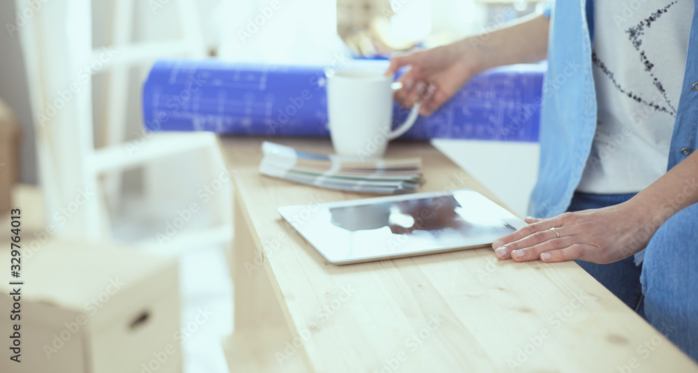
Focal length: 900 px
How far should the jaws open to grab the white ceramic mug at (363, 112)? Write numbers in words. One hundred eight millimetres
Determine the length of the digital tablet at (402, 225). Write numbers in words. Two hundred thirty-six millimetres
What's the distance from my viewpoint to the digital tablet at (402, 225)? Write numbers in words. Eight hundred ninety-five millimetres
